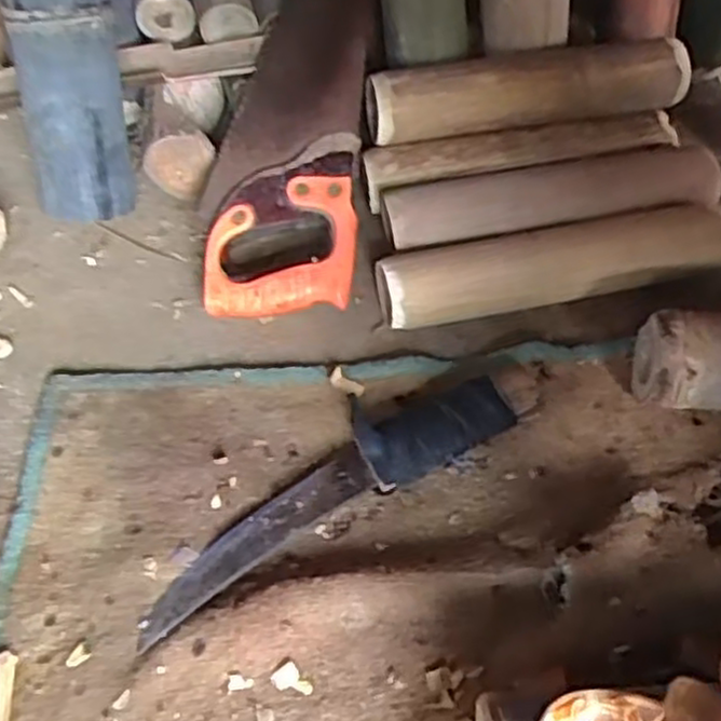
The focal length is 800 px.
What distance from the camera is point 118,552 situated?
1.659 feet

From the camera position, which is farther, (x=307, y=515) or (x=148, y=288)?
(x=148, y=288)

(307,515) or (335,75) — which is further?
(335,75)

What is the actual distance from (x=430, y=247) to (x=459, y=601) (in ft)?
0.854

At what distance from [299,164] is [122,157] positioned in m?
0.148

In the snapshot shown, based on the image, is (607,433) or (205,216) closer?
(607,433)

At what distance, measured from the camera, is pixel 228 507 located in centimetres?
52.3

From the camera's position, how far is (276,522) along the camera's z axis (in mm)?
507

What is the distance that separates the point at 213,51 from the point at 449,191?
0.789 feet

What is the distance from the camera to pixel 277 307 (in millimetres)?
599

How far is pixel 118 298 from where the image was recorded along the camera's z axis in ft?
2.103

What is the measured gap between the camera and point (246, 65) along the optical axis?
67.8 cm

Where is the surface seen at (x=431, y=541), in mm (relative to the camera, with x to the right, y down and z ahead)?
(45, 114, 505)

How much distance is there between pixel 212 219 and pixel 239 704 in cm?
36.1

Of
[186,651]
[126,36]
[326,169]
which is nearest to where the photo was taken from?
[186,651]

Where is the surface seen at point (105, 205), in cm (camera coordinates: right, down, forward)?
(-20.9, -12.7, 64.8)

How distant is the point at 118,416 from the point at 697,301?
448mm

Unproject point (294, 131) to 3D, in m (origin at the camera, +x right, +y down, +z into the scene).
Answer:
(-0.053, -0.183, 0.632)

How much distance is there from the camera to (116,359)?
0.600m

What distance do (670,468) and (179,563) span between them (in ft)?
1.060

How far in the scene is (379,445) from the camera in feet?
1.681

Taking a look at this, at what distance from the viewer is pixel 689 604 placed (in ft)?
1.515

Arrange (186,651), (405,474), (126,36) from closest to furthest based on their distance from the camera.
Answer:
1. (186,651)
2. (405,474)
3. (126,36)
